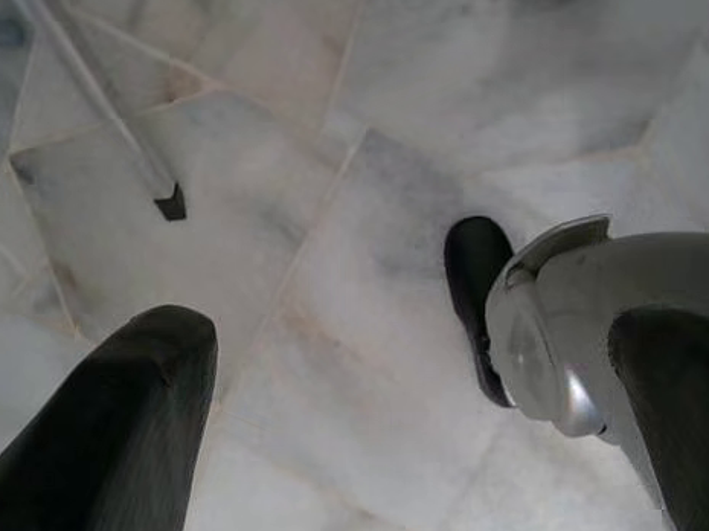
**Estimate the real-world distance between the point at (685,80) and the point at (32,342).**
70.5 cm

**Quick one: depth of the point at (99,395)?**
6.8 cm

**Distance of the point at (142,188) from the lens?**
63.5 cm

**Find the distance between the point at (32,342) and the camera.**
66.5 cm

**How far apart, point to point, are the point at (692,23) and the point at (99,395)?**
66.8 cm

**How far from the camera would you say the point at (685,80) is?**
58.9 cm

